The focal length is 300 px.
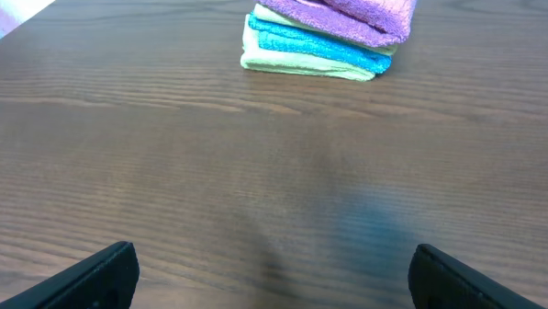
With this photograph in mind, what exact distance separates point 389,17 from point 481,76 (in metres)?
0.141

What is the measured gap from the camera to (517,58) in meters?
0.344

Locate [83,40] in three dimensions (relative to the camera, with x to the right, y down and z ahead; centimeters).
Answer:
(-30.6, -18.3, 46.7)

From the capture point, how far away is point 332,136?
0.290 m

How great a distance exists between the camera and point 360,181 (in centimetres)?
25.4

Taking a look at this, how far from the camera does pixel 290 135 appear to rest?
295mm

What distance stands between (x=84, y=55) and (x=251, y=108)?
29.4cm

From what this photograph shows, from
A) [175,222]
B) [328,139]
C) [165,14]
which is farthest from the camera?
[165,14]

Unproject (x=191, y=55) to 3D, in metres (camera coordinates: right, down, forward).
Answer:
(-0.114, -0.136, 0.406)

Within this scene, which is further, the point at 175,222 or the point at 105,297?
the point at 175,222

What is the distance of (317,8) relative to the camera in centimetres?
28.4

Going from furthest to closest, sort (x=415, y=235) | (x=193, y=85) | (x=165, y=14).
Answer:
(x=165, y=14)
(x=193, y=85)
(x=415, y=235)

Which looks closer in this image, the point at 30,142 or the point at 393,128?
the point at 393,128

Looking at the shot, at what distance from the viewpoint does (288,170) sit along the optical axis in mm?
267

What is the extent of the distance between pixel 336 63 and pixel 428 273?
27.8cm

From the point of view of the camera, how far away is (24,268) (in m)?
0.229

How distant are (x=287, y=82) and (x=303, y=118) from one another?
6.4cm

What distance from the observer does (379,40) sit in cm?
28.5

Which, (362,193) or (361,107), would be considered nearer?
(362,193)

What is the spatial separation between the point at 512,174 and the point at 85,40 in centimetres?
57.7

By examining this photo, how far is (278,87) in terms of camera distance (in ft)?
1.133

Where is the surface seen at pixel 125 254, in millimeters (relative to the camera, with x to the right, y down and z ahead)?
(-45, 30, 89)

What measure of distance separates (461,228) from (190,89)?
30.5 cm
